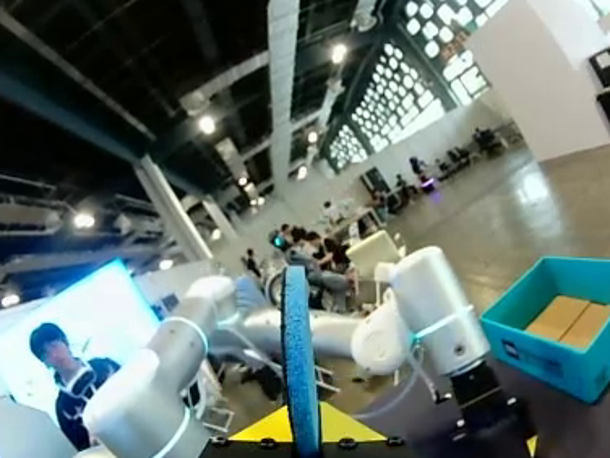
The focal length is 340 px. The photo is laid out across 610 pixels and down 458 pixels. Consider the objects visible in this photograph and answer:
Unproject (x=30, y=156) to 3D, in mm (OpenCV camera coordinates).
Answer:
(-4354, -1352, 4082)

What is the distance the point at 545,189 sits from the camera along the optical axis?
388.2 centimetres

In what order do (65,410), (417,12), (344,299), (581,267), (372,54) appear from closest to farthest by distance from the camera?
(581,267) → (65,410) → (344,299) → (417,12) → (372,54)

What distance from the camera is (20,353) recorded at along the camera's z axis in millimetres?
1284

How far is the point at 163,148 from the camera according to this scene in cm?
640.6

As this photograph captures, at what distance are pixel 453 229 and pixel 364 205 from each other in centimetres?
322.1

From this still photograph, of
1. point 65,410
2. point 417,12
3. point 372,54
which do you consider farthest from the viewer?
point 372,54

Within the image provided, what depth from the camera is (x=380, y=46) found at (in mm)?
7453

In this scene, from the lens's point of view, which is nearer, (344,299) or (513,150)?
(344,299)

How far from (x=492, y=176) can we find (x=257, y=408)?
5879 millimetres

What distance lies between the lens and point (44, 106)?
11.899 feet

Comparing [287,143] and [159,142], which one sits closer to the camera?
[159,142]

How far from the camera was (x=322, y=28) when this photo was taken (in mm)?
6101

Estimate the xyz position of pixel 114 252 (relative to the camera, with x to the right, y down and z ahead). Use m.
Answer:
(-4.228, 0.395, 6.752)

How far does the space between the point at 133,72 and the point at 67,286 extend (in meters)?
4.333

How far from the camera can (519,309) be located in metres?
0.790

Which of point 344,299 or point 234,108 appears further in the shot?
point 234,108

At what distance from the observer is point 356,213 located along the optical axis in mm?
8003

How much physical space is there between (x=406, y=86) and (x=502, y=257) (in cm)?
579.7

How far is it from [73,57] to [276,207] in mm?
5458

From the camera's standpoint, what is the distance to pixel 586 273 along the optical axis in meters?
0.660

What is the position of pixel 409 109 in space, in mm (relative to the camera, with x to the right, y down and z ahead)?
(2498, -2966, 7727)

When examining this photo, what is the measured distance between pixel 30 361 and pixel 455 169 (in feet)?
27.214
